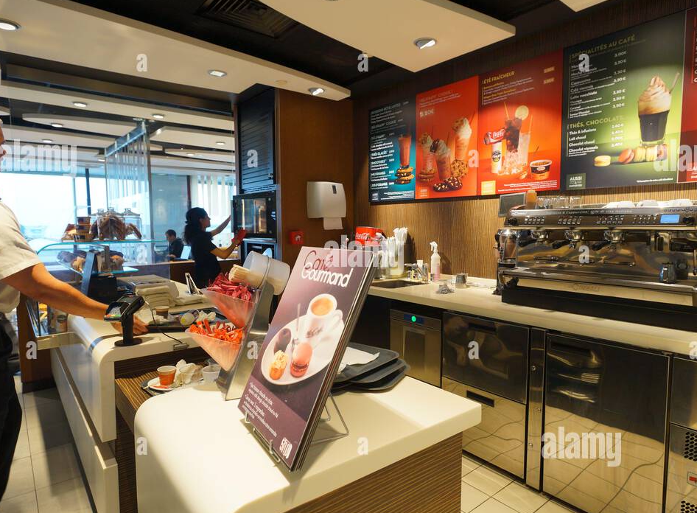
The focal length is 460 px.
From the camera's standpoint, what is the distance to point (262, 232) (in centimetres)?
482

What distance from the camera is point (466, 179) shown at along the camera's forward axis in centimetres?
381

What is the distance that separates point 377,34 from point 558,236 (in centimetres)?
176

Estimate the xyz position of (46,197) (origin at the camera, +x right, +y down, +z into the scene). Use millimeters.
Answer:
(-7608, -1449, 11916)

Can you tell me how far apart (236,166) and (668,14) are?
416 cm

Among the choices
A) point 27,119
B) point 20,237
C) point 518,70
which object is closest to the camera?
point 20,237

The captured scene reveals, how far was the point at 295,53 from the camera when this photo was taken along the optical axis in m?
3.95

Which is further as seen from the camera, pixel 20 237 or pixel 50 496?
pixel 50 496

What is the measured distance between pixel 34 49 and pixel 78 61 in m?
0.30

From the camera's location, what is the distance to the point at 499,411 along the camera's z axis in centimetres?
268

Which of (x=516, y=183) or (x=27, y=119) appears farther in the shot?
(x=27, y=119)

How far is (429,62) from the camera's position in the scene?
11.7 feet

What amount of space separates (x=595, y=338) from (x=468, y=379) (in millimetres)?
880

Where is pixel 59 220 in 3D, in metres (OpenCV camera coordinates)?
(-5.69, -0.67, 9.28)

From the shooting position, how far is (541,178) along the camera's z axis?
3.24 meters

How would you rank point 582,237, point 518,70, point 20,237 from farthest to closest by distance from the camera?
point 518,70, point 582,237, point 20,237

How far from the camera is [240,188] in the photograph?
543 cm

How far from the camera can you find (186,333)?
1979mm

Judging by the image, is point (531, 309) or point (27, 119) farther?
point (27, 119)

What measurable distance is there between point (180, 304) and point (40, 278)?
2.13 feet

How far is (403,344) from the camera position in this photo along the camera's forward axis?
11.0 ft

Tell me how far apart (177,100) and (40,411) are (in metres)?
3.42

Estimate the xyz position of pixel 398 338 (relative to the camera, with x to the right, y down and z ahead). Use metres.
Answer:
(0.38, 0.63, 3.40)
